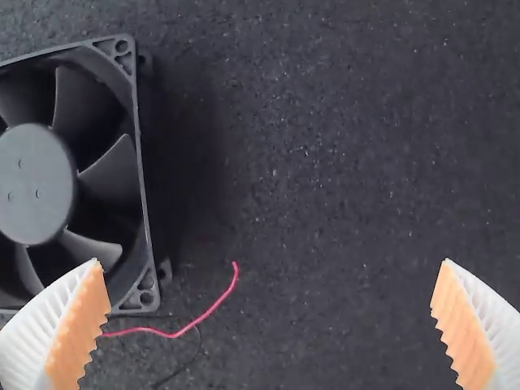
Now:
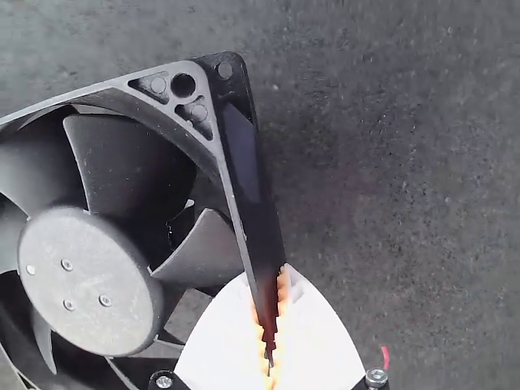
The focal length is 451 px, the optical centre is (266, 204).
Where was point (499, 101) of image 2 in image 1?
[317, 74]
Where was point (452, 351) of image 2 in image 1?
[319, 340]
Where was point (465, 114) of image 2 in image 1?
[282, 91]
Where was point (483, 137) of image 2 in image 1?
[304, 110]
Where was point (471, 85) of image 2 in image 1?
[285, 64]
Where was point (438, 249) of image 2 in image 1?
[274, 227]
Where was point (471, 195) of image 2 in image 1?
[300, 168]
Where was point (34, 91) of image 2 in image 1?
out of view
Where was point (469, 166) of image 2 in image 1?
[292, 139]
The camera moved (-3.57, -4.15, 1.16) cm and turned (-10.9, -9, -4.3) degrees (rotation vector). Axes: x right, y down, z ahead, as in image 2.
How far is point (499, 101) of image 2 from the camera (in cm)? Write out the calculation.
Same point in image 1: (317, 74)
Lens distortion: too large to triangulate
Depth: about 14.1 cm
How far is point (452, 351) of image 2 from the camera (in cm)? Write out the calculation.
Same point in image 1: (319, 340)
Lens distortion: too large to triangulate
Depth: about 18.1 cm
